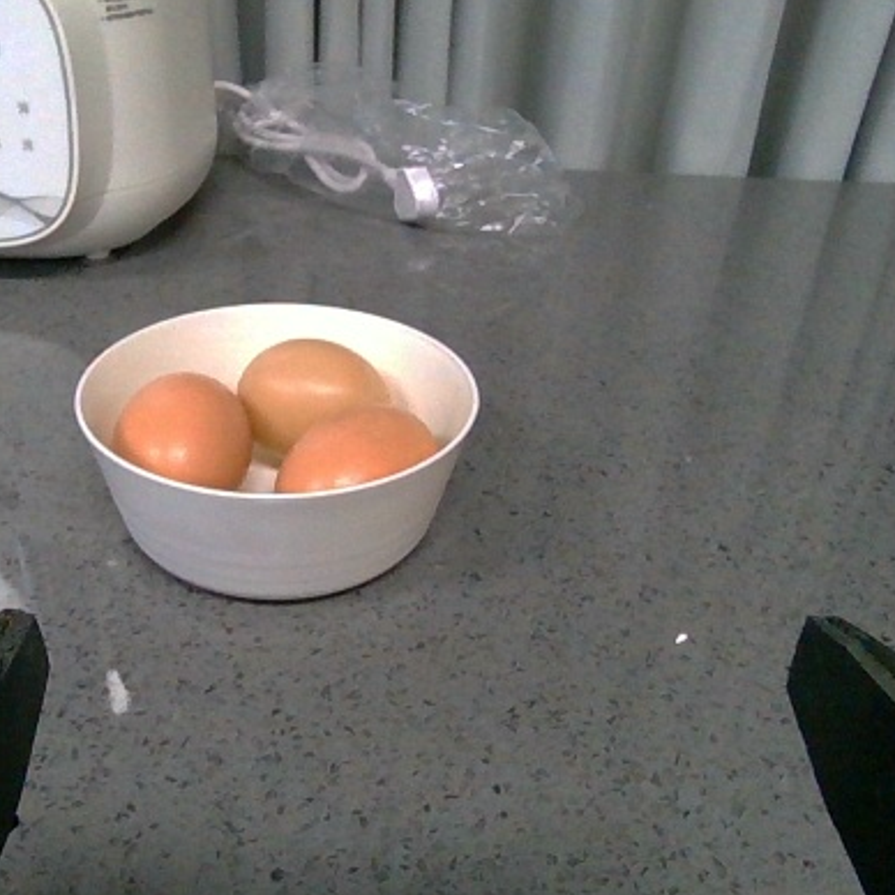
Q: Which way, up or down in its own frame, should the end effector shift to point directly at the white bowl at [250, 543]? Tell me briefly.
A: Move the gripper down.
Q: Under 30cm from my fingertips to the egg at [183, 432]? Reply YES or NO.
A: YES
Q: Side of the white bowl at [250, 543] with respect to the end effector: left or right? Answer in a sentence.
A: Relative to the gripper, the white bowl is on the left.
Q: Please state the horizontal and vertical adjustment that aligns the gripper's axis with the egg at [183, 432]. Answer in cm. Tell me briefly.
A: The gripper should go 5.0cm left and 6.4cm down.
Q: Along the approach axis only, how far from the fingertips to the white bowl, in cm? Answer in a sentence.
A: The white bowl lies ahead of the gripper tips, along the gripper axis, by 11.8cm.
